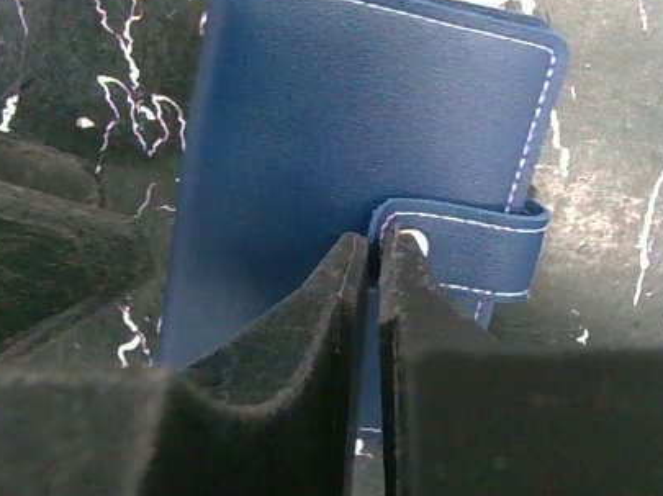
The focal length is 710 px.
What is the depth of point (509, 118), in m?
0.15
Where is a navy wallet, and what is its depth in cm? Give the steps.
Pixel: (377, 89)
Opposite edges: (184, 157), (538, 204)
Span in the image = sqrt((538 - 184)^2 + (204 - 157)^2) = 357 px
True span: about 8.0 cm
Depth = focal length * true span / span in the image = 710 * 8.0 / 357 = 15.9 cm
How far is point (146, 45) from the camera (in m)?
0.16
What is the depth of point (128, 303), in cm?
18.1
